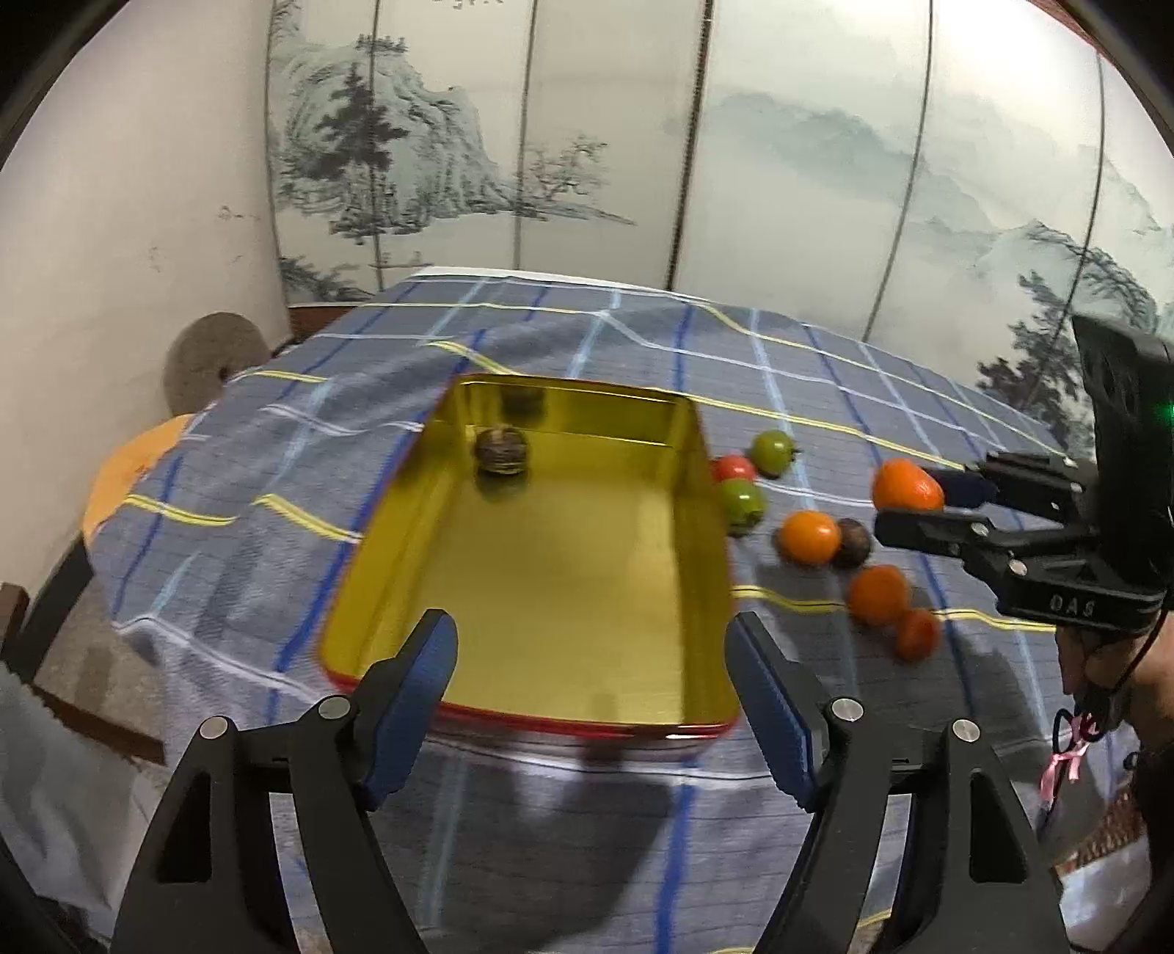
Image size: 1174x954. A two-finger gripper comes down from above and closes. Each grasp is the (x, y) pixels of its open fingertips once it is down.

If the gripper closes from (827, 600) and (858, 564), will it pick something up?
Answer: No

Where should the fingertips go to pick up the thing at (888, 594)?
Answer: [[853, 570], [932, 669]]

